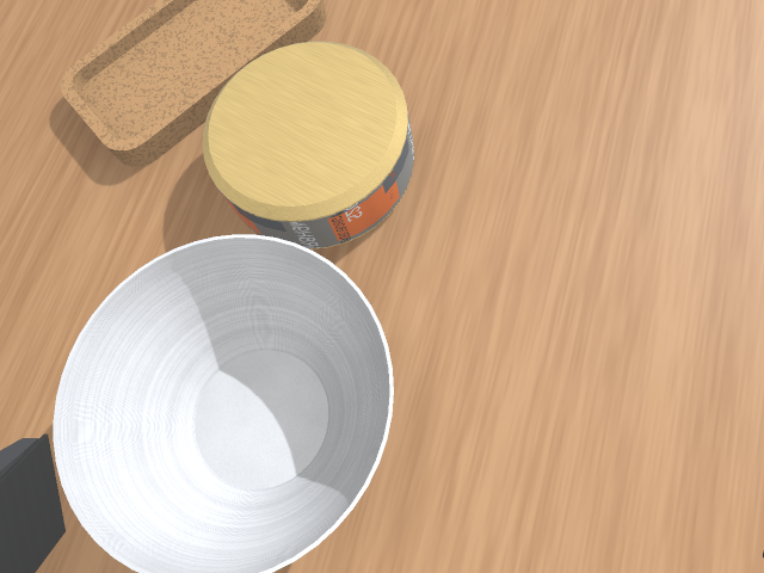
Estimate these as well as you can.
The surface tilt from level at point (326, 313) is 55°.
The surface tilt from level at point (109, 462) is 59°.
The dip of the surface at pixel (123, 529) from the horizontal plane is 64°.
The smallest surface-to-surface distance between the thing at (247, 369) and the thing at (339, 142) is 2.0 centimeters.
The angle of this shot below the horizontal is 68°.
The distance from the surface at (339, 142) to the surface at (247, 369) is 9.6 centimeters.
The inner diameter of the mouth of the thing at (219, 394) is 11.1 centimeters.
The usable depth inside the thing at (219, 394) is 4.4 centimeters.
